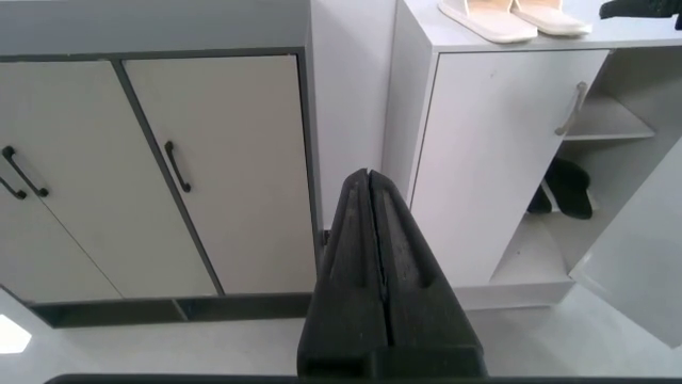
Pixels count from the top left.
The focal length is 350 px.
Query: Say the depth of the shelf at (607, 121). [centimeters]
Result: 64.8 cm
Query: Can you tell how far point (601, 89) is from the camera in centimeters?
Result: 72.8 cm
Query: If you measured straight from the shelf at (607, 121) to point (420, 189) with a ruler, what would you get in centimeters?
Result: 38.7 cm
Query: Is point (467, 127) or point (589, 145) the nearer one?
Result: point (467, 127)
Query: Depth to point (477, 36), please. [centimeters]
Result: 45.1 cm
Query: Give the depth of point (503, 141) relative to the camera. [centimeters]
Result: 53.8 cm
